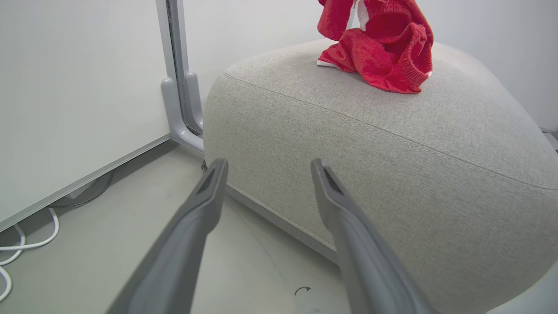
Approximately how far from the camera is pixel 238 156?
1.311 ft

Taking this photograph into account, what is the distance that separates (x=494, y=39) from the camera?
2.713ft

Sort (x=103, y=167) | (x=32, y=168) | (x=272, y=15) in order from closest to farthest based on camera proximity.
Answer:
(x=32, y=168), (x=103, y=167), (x=272, y=15)

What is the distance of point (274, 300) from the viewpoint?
16.21 inches

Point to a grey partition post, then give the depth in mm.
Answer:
[180, 84], 623 mm

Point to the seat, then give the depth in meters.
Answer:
(393, 142), 0.262 meters

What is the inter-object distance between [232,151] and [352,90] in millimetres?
232

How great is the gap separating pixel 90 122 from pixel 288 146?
17.35 inches

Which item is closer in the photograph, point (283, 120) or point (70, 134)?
point (283, 120)

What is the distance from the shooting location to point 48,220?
0.471 meters

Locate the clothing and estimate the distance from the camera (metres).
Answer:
[379,53], 0.303 metres

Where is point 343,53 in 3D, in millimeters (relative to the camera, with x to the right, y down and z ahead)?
(98, -159, 328)

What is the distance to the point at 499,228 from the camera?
0.740 feet

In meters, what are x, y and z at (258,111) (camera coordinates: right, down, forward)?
(-0.032, -0.071, 0.339)

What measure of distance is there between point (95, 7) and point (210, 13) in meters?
0.300

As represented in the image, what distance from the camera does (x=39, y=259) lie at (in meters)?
0.409

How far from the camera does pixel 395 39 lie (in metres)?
0.297

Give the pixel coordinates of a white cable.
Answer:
[19, 248]

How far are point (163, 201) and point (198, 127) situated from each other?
255mm

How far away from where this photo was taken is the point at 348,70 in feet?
1.135

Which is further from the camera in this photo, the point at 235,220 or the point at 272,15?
the point at 272,15
